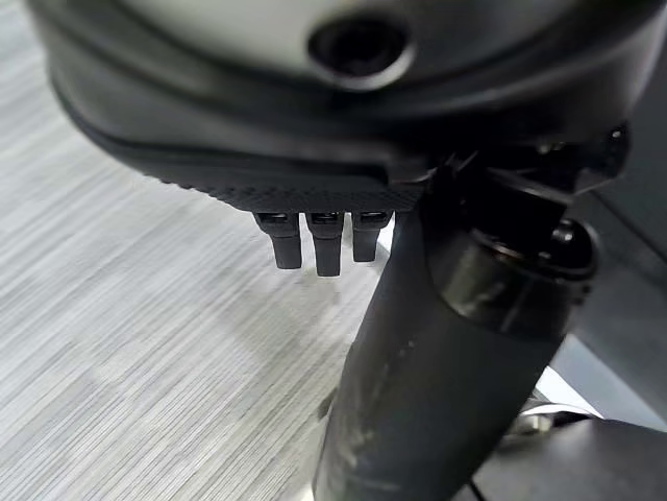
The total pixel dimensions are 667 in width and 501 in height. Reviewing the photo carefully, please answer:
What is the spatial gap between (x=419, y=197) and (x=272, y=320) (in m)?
0.521

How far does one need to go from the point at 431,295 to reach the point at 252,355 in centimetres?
52.4

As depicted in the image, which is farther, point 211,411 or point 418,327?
point 211,411

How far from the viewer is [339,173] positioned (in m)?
0.063

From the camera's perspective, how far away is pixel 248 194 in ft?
0.240

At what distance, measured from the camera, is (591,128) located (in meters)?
0.060

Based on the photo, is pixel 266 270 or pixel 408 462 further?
pixel 266 270

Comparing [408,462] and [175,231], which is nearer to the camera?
[408,462]

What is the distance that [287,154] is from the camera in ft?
0.195

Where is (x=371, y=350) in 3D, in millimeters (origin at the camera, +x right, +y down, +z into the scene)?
(6, 23, 84)

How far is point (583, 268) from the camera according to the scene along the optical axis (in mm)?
61

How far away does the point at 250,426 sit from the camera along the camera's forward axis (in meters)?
0.506

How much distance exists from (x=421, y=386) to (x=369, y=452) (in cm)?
3.2

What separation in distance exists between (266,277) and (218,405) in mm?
222

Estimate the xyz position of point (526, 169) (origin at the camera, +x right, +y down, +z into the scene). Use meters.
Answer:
(0.034, -0.018, 0.061)

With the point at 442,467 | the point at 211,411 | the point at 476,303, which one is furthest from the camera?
the point at 211,411

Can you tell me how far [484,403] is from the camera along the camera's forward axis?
7.4cm

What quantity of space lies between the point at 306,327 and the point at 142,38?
1.767 feet

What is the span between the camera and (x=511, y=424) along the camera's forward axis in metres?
0.080

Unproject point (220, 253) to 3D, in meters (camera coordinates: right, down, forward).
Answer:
(-0.236, -0.018, 0.582)

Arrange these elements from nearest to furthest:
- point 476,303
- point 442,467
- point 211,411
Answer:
1. point 476,303
2. point 442,467
3. point 211,411

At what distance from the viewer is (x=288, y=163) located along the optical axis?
0.061 meters

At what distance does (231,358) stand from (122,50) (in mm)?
545
